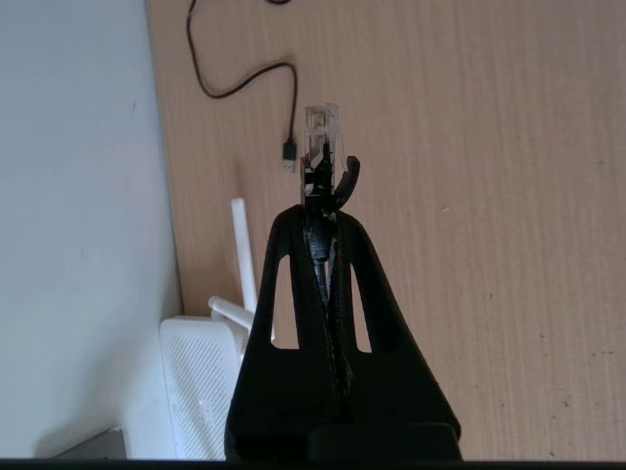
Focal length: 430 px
I want to know how far the spot at pixel (513, 145) is from the camera. Reply in plain English. -> In this image, the depth of the spot at pixel (513, 145) is roughly 0.306 meters.
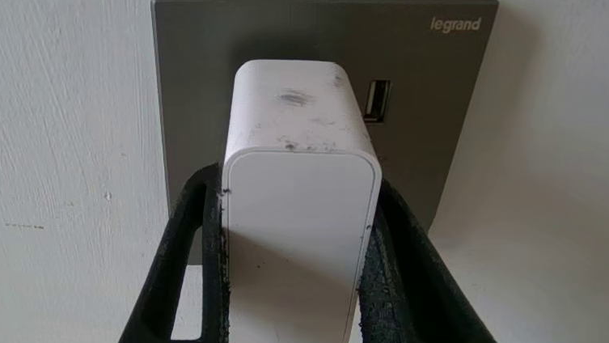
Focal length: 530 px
I want to know how far the spot at pixel (348, 74) is from the camera. Reply in plain English. -> In this image, the depth of the spot at pixel (348, 74) is roughly 0.143 meters.
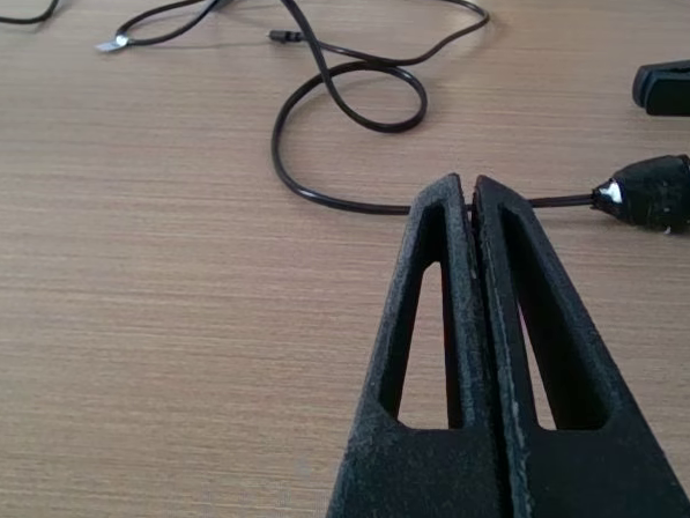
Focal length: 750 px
I want to know how far the spot at pixel (332, 345) is from the camera. Reply in plain English. -> In this image, the depth of the spot at pixel (332, 345) is roughly 0.257 meters.
